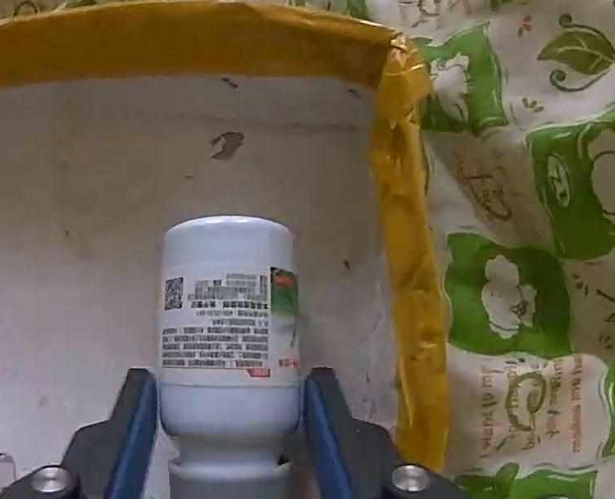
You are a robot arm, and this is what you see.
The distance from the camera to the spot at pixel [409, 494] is 72 mm.
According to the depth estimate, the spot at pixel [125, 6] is 123 mm from the camera.
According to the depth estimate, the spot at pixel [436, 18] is 153 mm from the camera.
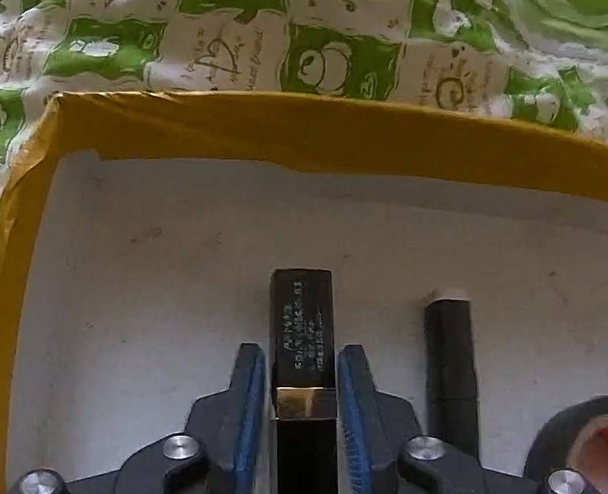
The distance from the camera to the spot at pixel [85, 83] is 150 mm.
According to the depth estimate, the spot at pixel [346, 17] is 163 mm from the camera.
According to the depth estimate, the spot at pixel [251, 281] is 144 mm from the camera.
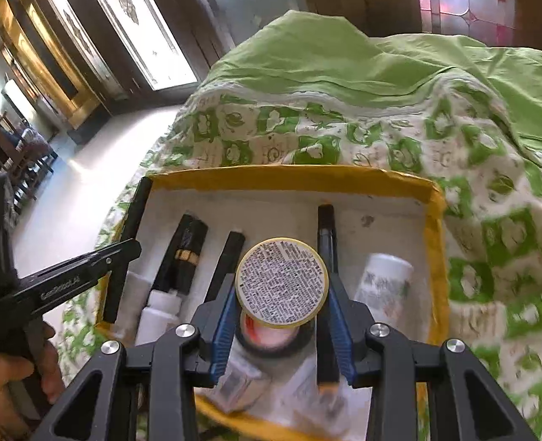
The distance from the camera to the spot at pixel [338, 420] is 122 mm.
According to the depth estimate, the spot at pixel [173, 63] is 1311 mm from the camera.
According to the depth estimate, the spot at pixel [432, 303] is 134 mm from the camera.
